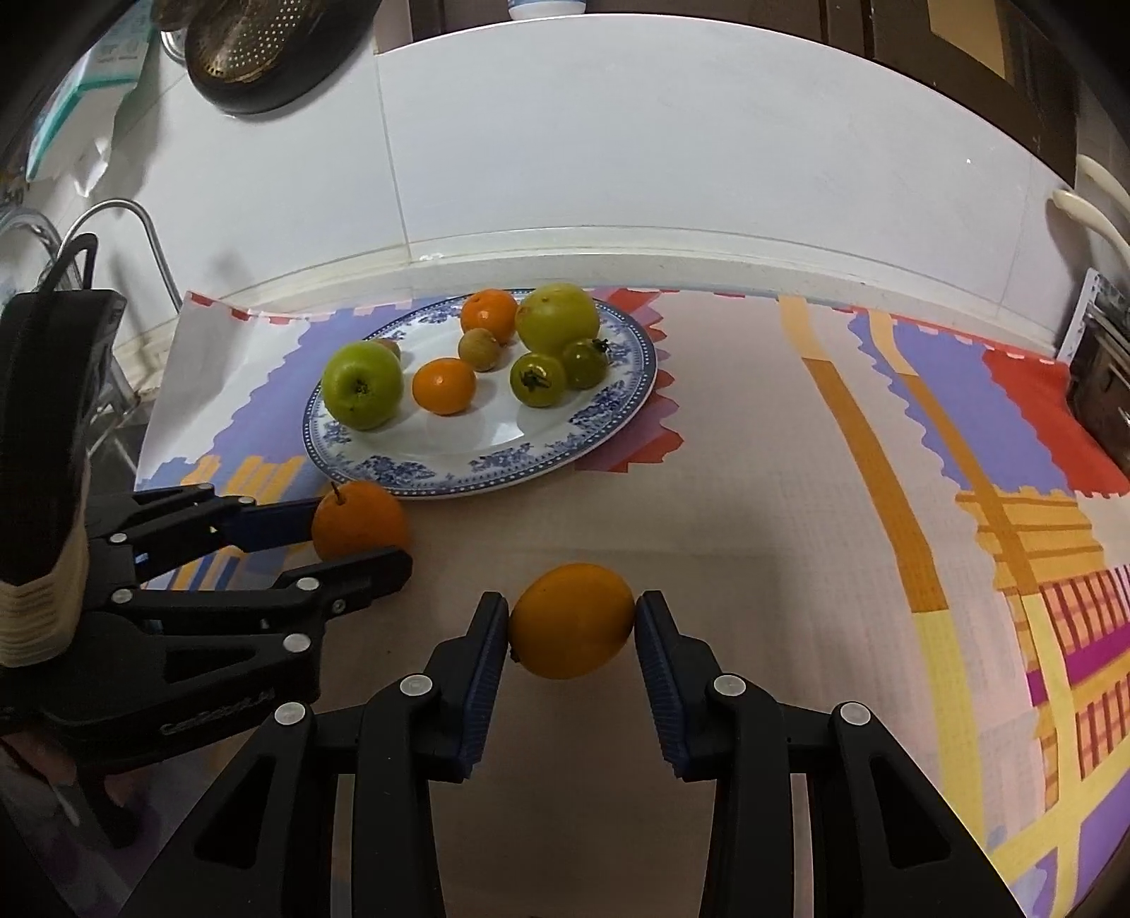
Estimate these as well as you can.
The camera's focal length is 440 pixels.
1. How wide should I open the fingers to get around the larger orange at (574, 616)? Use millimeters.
36
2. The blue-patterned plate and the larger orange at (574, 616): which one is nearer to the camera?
larger orange
